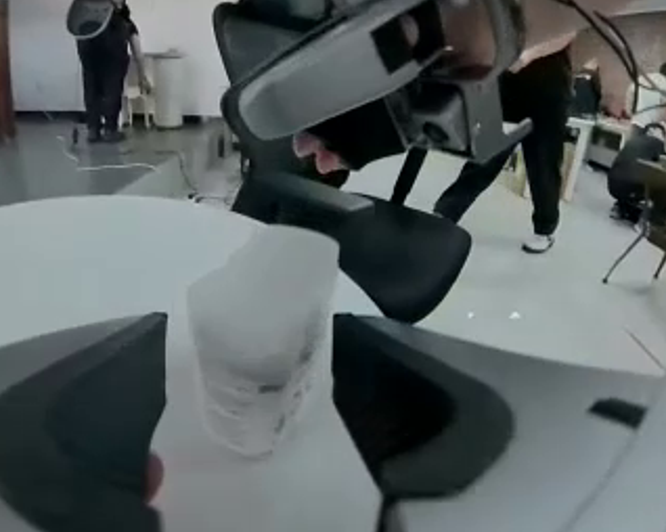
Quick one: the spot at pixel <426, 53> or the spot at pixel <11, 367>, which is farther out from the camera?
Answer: the spot at pixel <426, 53>
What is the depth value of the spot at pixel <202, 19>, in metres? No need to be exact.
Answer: ~2.5 m
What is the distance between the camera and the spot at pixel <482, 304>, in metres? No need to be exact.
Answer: ~1.8 m
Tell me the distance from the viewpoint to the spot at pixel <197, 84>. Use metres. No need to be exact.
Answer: ~2.9 m
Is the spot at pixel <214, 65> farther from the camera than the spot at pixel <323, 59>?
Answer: yep
